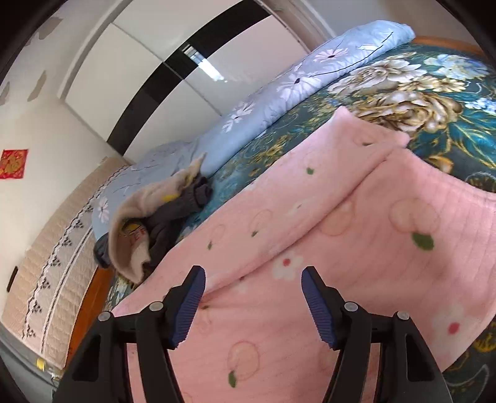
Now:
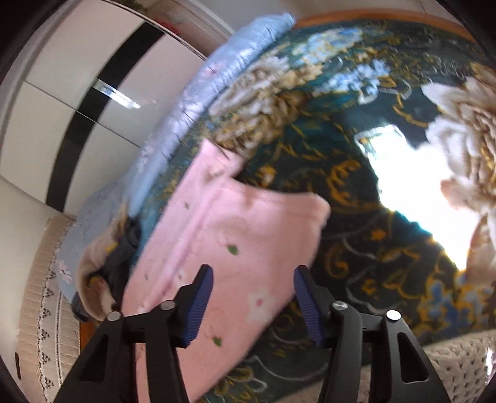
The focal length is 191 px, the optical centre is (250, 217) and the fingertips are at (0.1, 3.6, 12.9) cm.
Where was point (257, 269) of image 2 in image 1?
[459, 277]
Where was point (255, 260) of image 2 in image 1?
[457, 264]
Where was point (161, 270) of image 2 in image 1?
[242, 244]
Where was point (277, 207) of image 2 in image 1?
[480, 203]
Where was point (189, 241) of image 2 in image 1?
[319, 215]
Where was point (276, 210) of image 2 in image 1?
[479, 206]
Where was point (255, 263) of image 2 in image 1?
[457, 268]
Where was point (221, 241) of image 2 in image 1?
[399, 224]
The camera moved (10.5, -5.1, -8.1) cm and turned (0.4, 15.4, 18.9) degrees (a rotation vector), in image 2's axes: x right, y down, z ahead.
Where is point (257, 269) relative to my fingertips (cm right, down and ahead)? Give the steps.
Match in image 1: (459, 277)
Lens distortion: too large to triangulate
Estimated depth ≈ 17.8 cm
Right of the camera ≈ 0.6 cm
Down from the camera ≈ 5.0 cm
From the fingertips = (right, down, depth) - fingertips = (0.6, 5.0, 17.8) - (0.1, 3.6, 12.9) = (0.5, 1.4, 4.9) cm
Between the fingers? no
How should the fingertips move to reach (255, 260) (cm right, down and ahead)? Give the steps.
Match in image 1: (457, 264)
Lens distortion: too large to triangulate
Estimated depth ≈ 18.3 cm
Right of the camera ≈ 0.4 cm
Down from the camera ≈ 4.3 cm
From the fingertips = (right, down, depth) - fingertips = (0.4, 4.3, 18.3) - (0.1, 3.6, 12.9) = (0.3, 0.7, 5.4) cm
Between the fingers? no
